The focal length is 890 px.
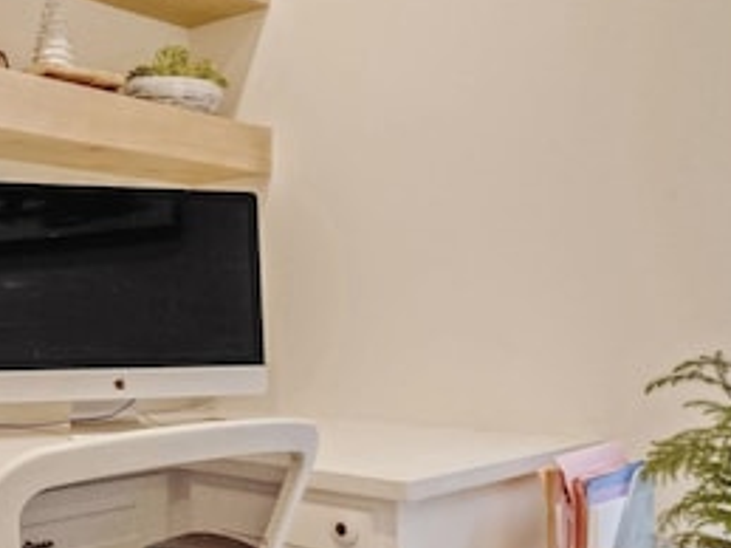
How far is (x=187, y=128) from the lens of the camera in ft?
6.57

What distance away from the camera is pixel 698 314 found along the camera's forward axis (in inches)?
67.2

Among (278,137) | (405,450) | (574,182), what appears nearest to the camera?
(405,450)

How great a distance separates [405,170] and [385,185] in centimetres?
6

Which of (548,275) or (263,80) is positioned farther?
(263,80)

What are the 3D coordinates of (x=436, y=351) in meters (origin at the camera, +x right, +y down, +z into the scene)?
(0.14, 0.17, 1.98)

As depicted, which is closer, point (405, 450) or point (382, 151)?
point (405, 450)

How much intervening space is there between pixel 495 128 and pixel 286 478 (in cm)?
111

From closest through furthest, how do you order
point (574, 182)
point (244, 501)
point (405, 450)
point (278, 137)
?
point (244, 501), point (405, 450), point (574, 182), point (278, 137)

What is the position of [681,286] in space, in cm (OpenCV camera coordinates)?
(53, 3, 173)

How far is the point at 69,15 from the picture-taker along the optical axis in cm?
211

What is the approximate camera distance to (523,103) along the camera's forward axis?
192cm

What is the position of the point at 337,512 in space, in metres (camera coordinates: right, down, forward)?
(-0.04, 0.36, 1.33)

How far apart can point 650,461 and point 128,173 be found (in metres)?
1.36

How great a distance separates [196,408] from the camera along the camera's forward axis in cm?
225

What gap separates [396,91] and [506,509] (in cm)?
97

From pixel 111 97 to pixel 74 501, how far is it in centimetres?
119

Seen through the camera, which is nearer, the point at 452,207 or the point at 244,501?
the point at 244,501

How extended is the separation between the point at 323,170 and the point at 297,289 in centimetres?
29

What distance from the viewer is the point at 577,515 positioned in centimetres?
141

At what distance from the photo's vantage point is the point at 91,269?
173 cm

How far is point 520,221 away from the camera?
6.23ft

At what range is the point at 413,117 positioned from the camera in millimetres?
2056
